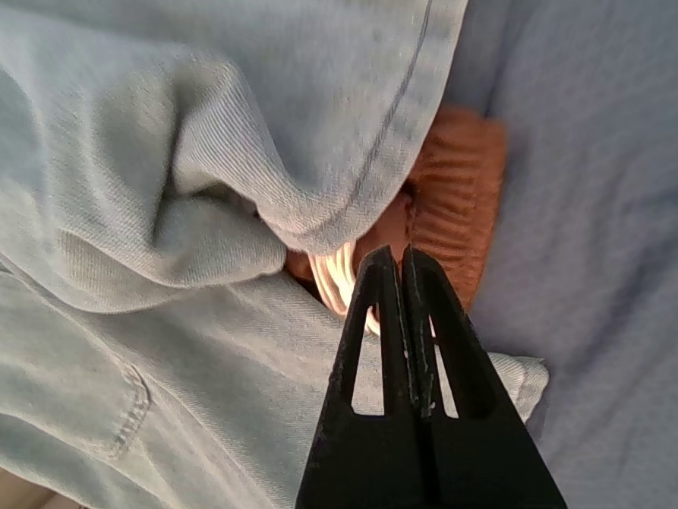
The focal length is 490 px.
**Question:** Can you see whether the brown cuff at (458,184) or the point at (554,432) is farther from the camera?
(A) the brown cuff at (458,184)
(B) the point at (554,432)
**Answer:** B

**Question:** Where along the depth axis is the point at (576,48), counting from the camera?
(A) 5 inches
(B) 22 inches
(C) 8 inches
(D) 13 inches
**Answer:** C

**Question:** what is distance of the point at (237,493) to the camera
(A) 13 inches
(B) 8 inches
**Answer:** A

